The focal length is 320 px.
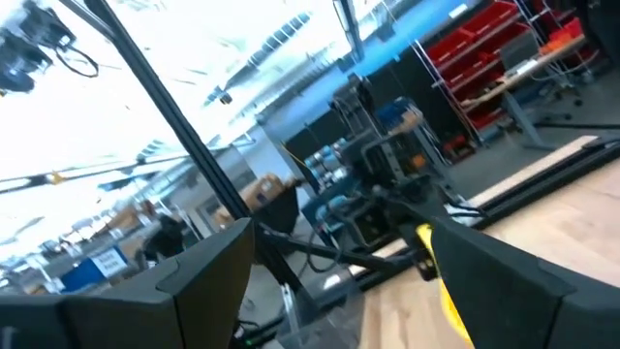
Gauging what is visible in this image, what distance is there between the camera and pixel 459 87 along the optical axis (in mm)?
3952

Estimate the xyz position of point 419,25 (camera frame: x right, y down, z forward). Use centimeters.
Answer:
(151.3, -209.4, 433.5)

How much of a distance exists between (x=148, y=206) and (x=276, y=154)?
2138 mm

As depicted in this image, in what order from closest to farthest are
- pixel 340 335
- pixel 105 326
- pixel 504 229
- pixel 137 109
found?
pixel 105 326 < pixel 340 335 < pixel 504 229 < pixel 137 109

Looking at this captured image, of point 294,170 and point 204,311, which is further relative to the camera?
point 294,170

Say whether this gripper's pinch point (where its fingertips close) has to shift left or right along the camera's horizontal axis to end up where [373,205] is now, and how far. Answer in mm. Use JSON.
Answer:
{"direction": "right", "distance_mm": 67}

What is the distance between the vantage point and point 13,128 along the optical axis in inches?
121.52

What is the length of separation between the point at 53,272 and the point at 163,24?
2.528m

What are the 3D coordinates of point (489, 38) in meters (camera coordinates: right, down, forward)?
(2.179, -1.682, 3.789)

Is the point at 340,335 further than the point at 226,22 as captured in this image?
No

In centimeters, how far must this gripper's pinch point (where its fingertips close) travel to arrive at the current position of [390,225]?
29.2

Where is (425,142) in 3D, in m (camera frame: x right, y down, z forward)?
(1.078, -0.320, 2.948)

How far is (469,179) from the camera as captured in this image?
328.7 cm

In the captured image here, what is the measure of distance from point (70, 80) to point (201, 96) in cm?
168.8

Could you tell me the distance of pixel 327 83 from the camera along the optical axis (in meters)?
4.915

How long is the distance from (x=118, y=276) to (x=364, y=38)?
4340mm

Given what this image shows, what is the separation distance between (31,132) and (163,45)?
164.1 cm

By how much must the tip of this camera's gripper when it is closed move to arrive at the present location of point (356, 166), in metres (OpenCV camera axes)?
(0.051, -0.032, 0.324)

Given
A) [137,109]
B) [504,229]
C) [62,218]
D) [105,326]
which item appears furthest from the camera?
[137,109]

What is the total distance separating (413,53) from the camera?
4.146 meters

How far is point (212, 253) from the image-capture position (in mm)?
76

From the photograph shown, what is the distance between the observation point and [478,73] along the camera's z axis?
382.7 cm

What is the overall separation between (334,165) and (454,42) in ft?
8.306

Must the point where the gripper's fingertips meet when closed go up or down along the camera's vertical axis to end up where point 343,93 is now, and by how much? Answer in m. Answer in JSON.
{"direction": "up", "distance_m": 0.180}

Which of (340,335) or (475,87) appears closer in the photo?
(340,335)

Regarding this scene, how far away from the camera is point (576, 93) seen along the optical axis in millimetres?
3576

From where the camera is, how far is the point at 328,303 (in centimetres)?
70.8
